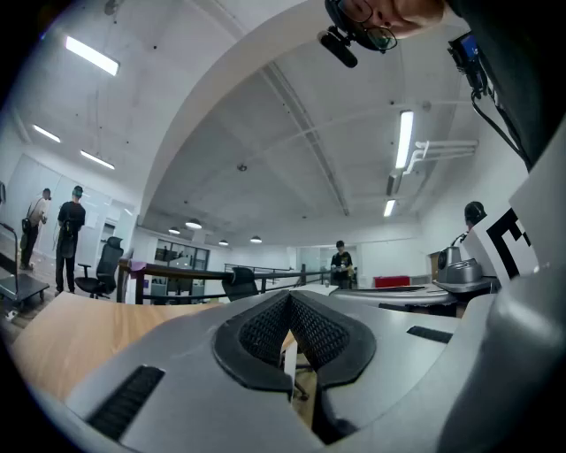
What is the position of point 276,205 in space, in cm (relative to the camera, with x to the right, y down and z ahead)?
(-31.2, -69.7, 471.6)

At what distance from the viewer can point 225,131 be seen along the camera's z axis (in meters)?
2.125

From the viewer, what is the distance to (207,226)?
232.71 inches

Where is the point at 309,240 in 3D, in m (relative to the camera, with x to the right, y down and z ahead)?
(1.034, 0.649, 5.681)

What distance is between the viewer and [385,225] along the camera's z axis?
468.9 cm

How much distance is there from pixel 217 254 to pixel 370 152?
6.928 meters

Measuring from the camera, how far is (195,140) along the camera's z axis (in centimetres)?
219.7

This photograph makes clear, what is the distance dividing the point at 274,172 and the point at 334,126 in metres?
1.754

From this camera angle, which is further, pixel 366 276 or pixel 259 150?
pixel 366 276

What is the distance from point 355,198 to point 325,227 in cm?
188.3

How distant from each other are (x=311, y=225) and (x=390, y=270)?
370.4 centimetres

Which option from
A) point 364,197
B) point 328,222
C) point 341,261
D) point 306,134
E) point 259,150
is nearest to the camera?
point 306,134

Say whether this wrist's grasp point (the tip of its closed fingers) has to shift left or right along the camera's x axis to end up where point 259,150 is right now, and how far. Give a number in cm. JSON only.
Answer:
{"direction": "left", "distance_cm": 55.7}

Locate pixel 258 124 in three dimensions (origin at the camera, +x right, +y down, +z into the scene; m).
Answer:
(-0.479, -1.831, 2.060)

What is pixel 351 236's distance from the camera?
5.173 m

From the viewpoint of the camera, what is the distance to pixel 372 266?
4.554m

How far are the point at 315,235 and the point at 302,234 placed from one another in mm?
544

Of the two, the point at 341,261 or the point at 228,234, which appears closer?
the point at 341,261

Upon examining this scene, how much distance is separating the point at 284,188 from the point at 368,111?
8.807 feet

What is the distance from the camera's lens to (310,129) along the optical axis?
1.869 metres

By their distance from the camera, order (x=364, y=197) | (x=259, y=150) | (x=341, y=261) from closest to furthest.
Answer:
(x=259, y=150) < (x=341, y=261) < (x=364, y=197)

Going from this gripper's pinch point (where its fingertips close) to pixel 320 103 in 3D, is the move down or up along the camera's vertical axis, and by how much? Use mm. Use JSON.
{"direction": "up", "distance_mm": 1886}

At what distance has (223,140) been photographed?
2305 mm

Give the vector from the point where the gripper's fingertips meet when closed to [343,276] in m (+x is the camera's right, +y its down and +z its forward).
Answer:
(1.478, 1.255, 3.010)

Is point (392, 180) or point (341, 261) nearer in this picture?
point (392, 180)

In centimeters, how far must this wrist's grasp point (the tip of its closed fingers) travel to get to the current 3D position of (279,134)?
279.1

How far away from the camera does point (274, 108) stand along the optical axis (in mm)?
1775
